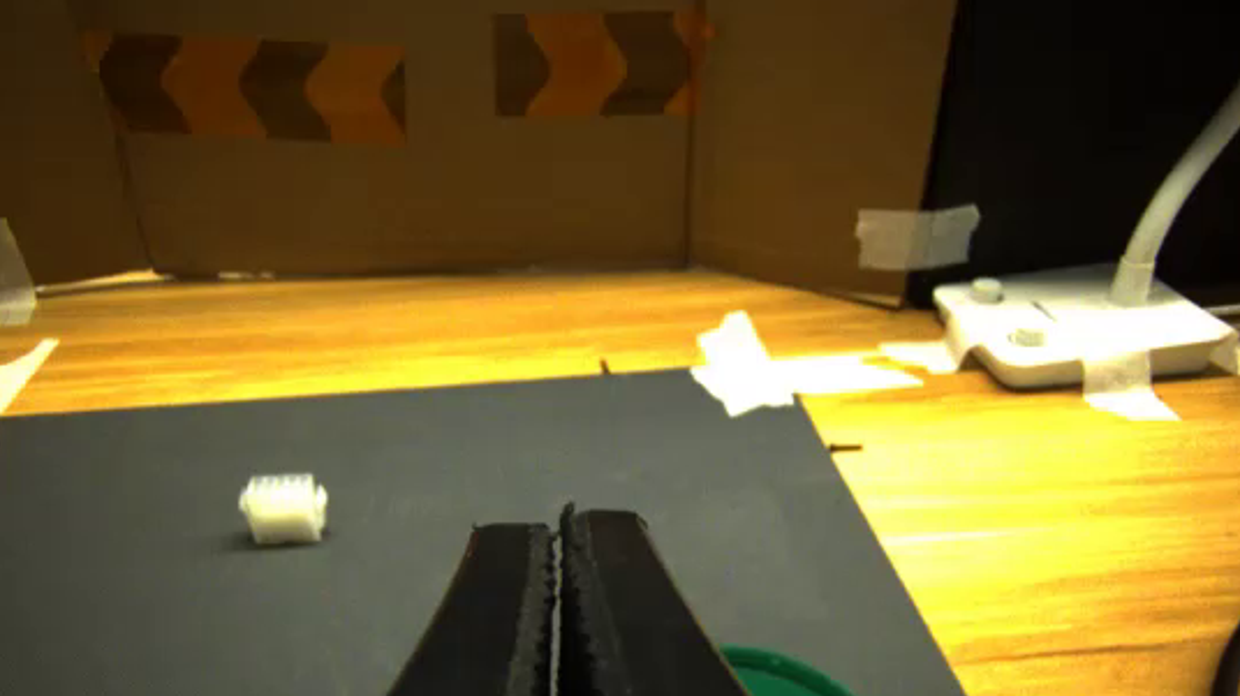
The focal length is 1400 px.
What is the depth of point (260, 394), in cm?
57.1
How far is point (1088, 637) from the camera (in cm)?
41.5
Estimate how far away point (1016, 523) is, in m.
0.47
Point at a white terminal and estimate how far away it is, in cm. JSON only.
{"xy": [283, 507], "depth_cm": 46.1}
